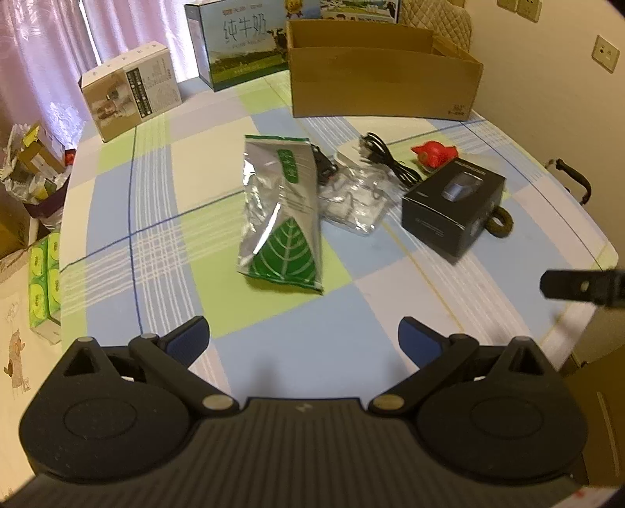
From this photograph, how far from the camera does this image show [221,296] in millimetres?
278

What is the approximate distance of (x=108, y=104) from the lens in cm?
39.5

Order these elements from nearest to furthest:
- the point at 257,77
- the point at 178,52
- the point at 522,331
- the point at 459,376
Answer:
the point at 459,376 → the point at 522,331 → the point at 257,77 → the point at 178,52

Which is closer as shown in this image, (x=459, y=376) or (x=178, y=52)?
(x=459, y=376)

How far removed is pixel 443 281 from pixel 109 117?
23.53 inches

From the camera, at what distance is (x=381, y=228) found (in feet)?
1.050

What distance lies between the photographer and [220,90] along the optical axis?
20.70 inches

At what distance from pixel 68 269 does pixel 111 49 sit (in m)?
1.273

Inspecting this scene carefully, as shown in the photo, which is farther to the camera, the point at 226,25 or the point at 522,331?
the point at 226,25

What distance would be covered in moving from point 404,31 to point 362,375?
2.119 feet

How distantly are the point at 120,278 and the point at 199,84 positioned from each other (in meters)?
0.484

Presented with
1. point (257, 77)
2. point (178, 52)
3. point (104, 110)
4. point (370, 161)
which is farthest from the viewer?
point (178, 52)

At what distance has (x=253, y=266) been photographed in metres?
0.265

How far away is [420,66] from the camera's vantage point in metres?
0.367

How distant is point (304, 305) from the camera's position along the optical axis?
27.1 cm

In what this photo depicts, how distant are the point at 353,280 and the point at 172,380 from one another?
233mm

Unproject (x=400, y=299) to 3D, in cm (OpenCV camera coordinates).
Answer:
(9.3, 5.0, 27.0)

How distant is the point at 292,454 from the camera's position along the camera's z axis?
0.147ft

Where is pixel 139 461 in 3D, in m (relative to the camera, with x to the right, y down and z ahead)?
(-0.030, 0.039, 0.036)

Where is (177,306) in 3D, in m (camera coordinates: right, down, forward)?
(-0.128, 0.058, 0.271)

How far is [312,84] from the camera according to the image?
1.302 ft

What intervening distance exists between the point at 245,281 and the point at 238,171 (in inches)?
6.66

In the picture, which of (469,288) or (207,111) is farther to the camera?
(207,111)
